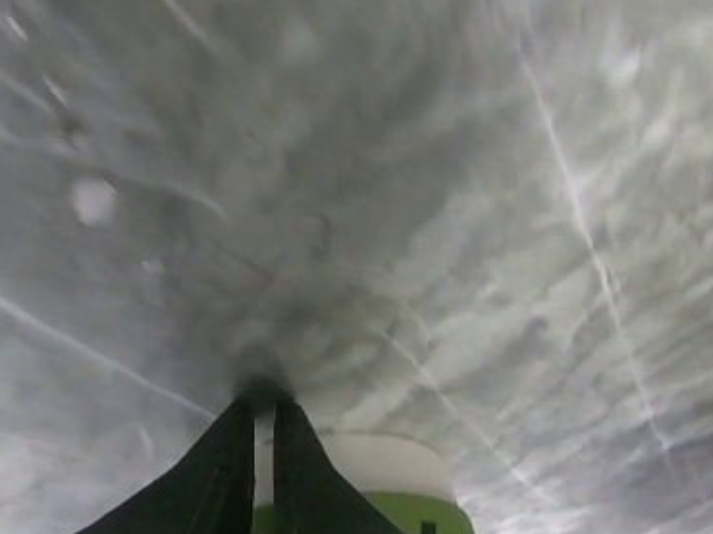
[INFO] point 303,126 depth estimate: 90 millimetres
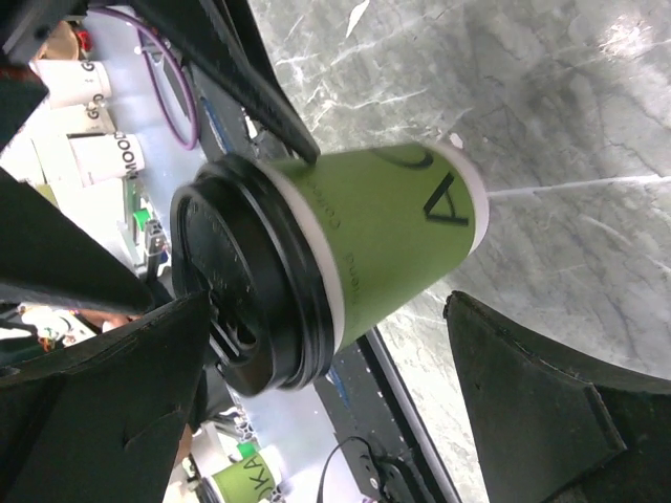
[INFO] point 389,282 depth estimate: 140 millimetres
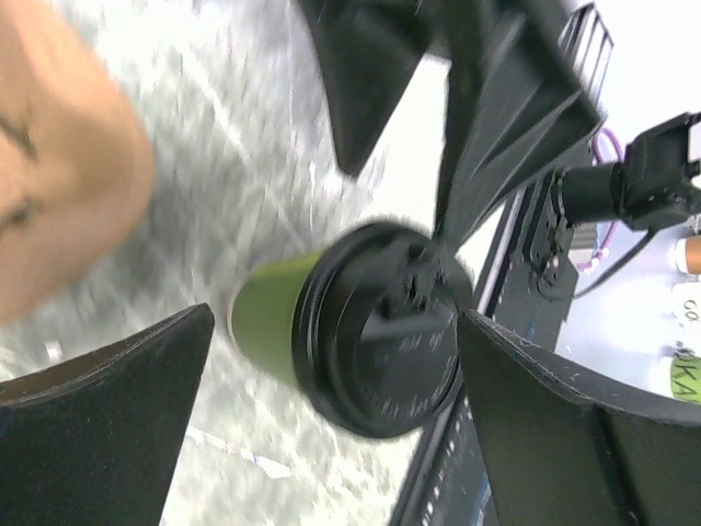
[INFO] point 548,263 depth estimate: 453 millimetres
